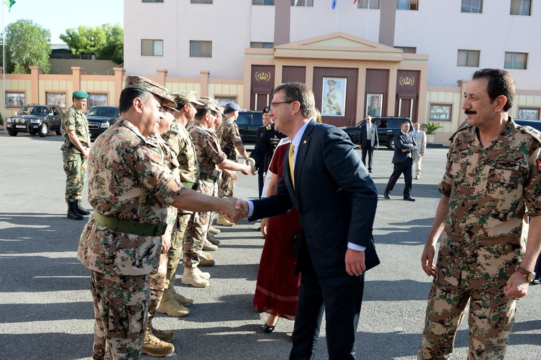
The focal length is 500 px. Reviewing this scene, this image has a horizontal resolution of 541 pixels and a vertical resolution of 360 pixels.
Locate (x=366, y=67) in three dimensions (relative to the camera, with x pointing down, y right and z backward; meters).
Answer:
(-7.45, 6.38, -33.46)

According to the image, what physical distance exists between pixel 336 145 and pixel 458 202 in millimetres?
841

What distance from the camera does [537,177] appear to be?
282 centimetres

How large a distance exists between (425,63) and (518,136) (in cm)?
3347

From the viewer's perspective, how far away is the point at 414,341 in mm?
4327

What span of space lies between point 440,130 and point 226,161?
108 feet

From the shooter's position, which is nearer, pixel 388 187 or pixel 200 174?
pixel 200 174

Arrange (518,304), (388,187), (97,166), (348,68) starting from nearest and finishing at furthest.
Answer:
(97,166)
(518,304)
(388,187)
(348,68)

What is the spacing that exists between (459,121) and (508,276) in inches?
1383

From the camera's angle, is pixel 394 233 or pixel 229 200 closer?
pixel 229 200

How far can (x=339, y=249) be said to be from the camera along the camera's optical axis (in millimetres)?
3025

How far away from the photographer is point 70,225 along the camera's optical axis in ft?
26.7

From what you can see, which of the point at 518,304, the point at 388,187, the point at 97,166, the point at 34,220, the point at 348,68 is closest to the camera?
the point at 97,166

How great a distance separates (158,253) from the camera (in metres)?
3.17

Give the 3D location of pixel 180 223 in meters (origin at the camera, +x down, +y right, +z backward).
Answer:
(0.43, -0.88, -4.81)

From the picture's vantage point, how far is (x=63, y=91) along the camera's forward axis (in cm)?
3702

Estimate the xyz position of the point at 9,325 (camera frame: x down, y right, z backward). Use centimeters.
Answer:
(129, -231, -432)

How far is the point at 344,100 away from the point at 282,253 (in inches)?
1198

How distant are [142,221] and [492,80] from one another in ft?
7.25

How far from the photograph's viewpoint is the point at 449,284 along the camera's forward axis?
121 inches

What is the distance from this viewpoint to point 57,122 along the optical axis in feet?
101

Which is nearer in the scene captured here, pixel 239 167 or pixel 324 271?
pixel 324 271

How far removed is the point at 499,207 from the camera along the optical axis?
2905 mm
